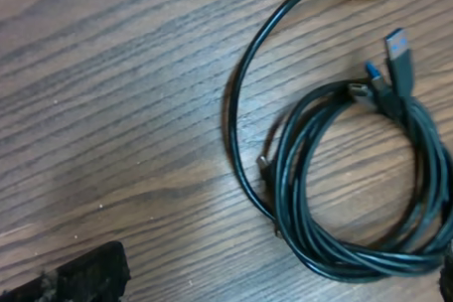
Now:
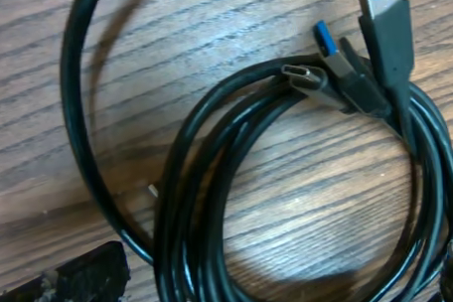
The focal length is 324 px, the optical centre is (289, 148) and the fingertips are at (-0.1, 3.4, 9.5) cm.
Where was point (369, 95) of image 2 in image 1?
[391, 103]
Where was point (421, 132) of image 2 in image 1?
[420, 129]
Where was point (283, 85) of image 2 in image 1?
[340, 97]
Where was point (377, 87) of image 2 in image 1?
[396, 98]
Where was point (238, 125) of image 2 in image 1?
[315, 125]
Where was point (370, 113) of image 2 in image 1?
[391, 115]
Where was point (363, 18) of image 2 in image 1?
[387, 59]
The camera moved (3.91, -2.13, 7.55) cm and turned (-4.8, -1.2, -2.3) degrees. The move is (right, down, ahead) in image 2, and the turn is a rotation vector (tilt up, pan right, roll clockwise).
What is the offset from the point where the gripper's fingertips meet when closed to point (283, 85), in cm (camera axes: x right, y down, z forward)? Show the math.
Match in image 1: (340, 97)
Lens distortion: small
With the camera's turn undone = (340, 97) rotated by (4.8, 1.2, 2.3) degrees = (350, 71)
Shift in x = 350 - 283 = 67 px
Pixels from centre = 350 - 289 = 61 px
Depth = (focal length * move right - pixels from centre * move ahead) / shift = (324 * 3.91 - 61 * 7.55) / 67 = (1266.84 - 460.55) / 67 = 806.29 / 67 = 12.0 cm
Right of the camera = (x - centre x) * depth / focal length = (283 - 289) * 12.0 / 324 = -0.2 cm
Down from the camera = (y - centre y) * depth / focal length = (85 - 148) * 12.0 / 324 = -2.3 cm
Offset = (right, down, depth) - fingertips = (-0.2, -2.3, 12.0) - (-0.1, 3.4, 9.5) = (-0.1, -5.7, 2.5) cm
If I closed now, would that point be between the fingertips? no
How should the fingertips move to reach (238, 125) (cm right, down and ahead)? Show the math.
Match in image 1: (315, 125)
Lens distortion: small
With the camera's turn undone = (315, 125) rotated by (4.8, 1.2, 2.3) degrees = (324, 99)
Shift in x = 324 - 238 = 86 px
Pixels from centre = 324 - 289 = 35 px
Depth = (focal length * move right - pixels from centre * move ahead) / shift = (324 * 3.91 - 35 * 7.55) / 86 = (1266.84 - 264.25) / 86 = 1002.59 / 86 = 11.7 cm
Right of the camera = (x - centre x) * depth / focal length = (238 - 289) * 11.7 / 324 = -1.8 cm
Down from the camera = (y - centre y) * depth / focal length = (125 - 148) * 11.7 / 324 = -0.8 cm
Offset = (right, down, depth) - fingertips = (-1.8, -0.8, 11.7) - (-0.1, 3.4, 9.5) = (-1.7, -4.2, 2.2) cm
If I closed now, would that point be between the fingertips? no
